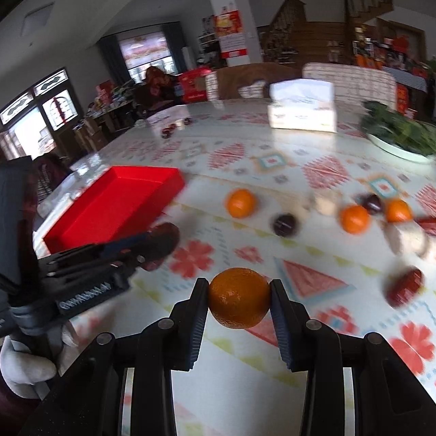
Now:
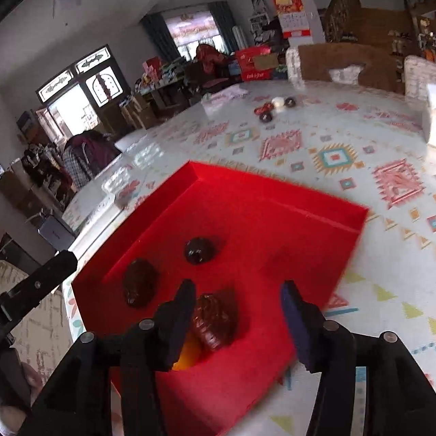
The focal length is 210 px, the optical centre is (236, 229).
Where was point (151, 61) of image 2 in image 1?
[103, 85]
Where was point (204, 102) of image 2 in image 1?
[137, 126]
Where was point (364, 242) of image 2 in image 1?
[186, 189]
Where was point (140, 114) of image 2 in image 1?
[92, 138]
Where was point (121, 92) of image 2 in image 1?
[75, 115]
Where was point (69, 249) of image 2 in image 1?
[40, 228]
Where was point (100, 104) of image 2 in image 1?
[56, 128]
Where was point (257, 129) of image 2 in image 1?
[159, 143]
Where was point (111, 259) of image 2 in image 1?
[66, 224]
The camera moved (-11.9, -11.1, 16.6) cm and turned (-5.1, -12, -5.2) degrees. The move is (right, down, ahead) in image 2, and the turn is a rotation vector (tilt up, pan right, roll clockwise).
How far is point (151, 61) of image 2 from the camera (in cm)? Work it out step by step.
In image 1: (103, 85)
Lens distortion: too large to triangulate
Estimated depth ≈ 284.7 cm
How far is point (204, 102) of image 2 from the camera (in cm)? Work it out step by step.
In image 1: (137, 126)
Lens distortion: too large to triangulate
Estimated depth ≈ 64.3 cm
